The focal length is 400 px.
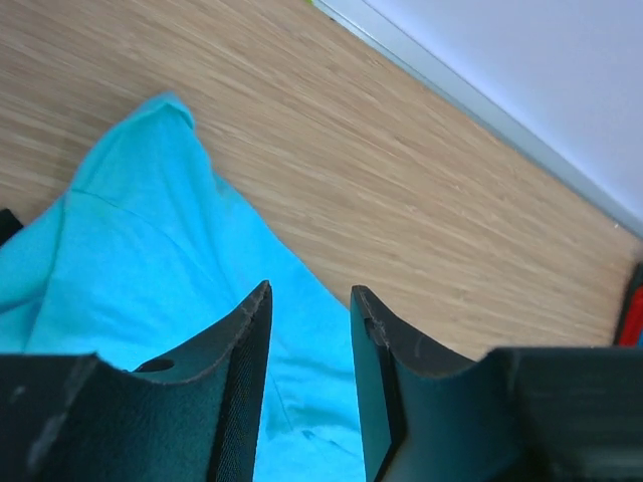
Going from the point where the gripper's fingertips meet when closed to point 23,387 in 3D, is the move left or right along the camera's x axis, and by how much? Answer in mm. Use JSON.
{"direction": "left", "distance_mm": 21}

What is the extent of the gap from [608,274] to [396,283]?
39.9 centimetres

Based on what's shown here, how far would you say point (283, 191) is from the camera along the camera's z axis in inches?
11.21

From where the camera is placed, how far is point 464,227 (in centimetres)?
38.8

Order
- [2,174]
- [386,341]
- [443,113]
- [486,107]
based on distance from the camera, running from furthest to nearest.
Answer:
[486,107]
[443,113]
[2,174]
[386,341]

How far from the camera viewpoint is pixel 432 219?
0.364 metres

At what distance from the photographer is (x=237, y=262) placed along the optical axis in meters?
0.264

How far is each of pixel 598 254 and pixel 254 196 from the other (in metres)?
0.500

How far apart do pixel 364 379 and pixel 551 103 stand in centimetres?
36.0

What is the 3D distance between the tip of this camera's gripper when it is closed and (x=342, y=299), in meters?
0.178

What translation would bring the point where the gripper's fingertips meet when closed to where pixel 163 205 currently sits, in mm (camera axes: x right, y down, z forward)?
(-93, -41, 88)

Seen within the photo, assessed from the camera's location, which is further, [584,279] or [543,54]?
[584,279]

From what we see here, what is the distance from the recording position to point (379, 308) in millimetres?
115

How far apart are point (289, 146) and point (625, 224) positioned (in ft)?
1.769

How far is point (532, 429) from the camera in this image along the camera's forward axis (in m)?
0.032

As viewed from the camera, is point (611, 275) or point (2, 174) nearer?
point (2, 174)

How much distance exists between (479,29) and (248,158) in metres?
0.197

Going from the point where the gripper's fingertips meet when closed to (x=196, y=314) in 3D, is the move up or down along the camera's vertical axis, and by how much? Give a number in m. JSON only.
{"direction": "down", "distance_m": 0.028}

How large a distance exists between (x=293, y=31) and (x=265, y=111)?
60 mm

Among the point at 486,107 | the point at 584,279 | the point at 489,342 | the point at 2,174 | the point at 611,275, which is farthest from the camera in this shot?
the point at 611,275

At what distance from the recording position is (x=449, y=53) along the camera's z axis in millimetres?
328

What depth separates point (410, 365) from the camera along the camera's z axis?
0.074 m

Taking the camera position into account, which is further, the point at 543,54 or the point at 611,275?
the point at 611,275

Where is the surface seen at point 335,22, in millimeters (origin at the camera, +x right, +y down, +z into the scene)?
(9, -162, 287)

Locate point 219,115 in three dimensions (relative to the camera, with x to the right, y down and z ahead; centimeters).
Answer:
(-6.7, -8.3, 25.5)

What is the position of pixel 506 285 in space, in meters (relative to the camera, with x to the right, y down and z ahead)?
(0.205, 0.047, 0.437)

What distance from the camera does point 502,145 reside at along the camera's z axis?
401mm
